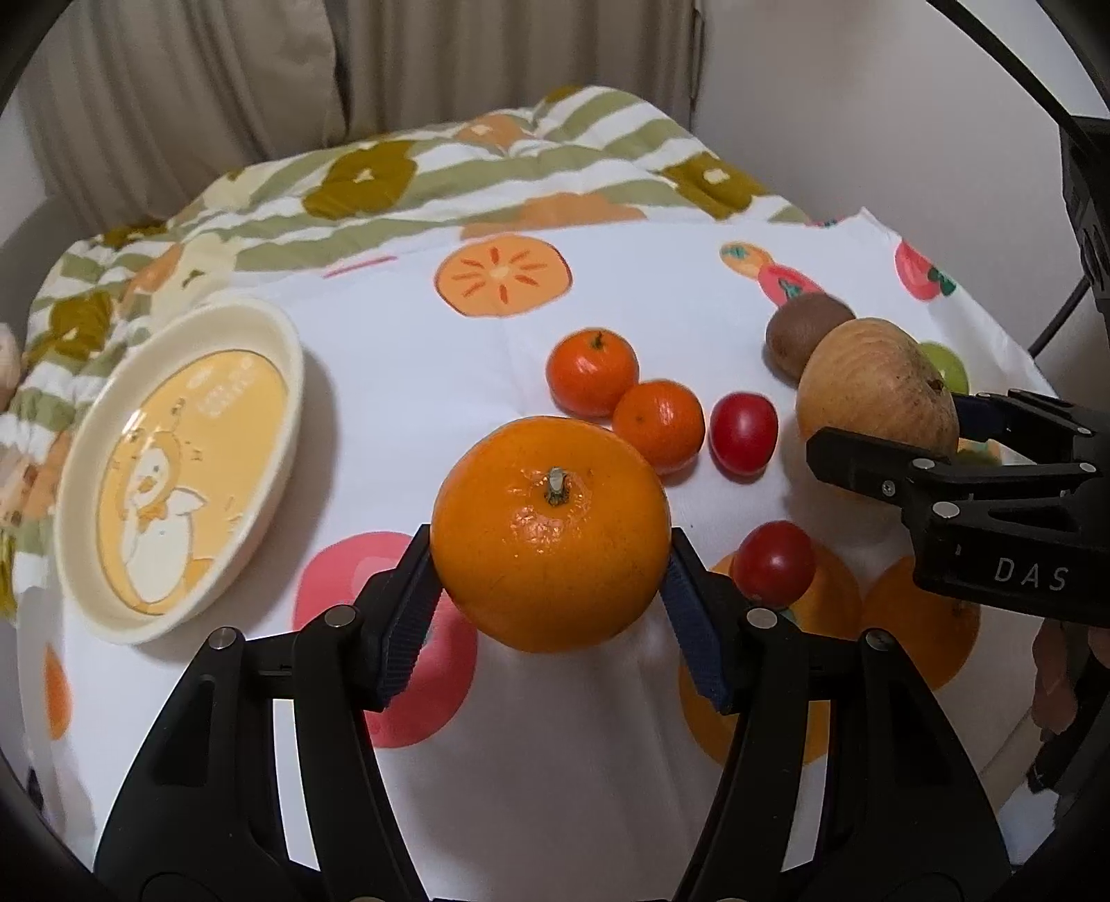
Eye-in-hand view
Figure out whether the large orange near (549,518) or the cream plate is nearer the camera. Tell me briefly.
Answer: Looks like the large orange.
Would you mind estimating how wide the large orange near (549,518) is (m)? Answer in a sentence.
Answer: I'd say 0.056 m.
